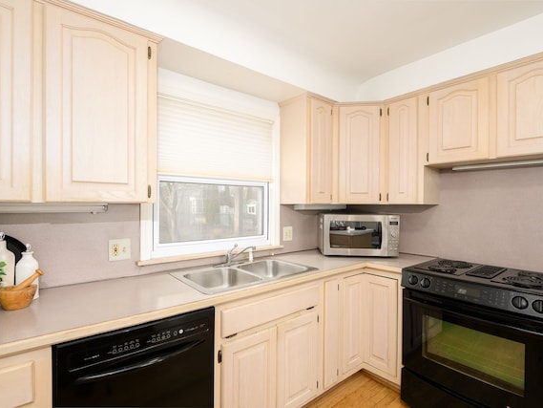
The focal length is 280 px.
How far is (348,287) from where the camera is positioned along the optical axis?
212 centimetres

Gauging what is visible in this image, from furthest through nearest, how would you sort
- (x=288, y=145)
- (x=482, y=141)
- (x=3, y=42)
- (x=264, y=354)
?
(x=288, y=145) → (x=482, y=141) → (x=264, y=354) → (x=3, y=42)

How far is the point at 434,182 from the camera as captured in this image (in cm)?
238

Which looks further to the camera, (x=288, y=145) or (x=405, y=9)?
(x=288, y=145)

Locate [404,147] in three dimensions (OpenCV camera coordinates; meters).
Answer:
(1.10, -0.46, 2.35)

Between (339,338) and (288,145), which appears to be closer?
(339,338)

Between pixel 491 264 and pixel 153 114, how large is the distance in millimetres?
2545

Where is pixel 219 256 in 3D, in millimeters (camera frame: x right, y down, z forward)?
(-385, 393, 2114)

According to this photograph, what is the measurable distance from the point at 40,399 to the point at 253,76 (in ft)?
6.61

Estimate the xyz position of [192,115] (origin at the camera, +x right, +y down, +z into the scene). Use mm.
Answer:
(-571, -639, 2036)

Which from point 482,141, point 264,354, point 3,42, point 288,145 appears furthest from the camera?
point 288,145

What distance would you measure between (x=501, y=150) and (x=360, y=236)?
1112mm

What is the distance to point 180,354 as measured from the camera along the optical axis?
1280mm

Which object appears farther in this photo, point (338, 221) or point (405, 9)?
point (338, 221)

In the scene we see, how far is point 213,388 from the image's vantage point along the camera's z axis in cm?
140

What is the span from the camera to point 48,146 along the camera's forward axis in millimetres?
1227

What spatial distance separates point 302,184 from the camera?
7.54 ft

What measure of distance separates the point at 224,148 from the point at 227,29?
2.62 feet

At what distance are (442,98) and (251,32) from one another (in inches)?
58.0

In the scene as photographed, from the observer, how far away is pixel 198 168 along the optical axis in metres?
2.07

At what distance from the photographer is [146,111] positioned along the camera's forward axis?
1.48 meters

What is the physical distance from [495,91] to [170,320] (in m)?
2.37

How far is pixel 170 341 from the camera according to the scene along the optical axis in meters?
1.24
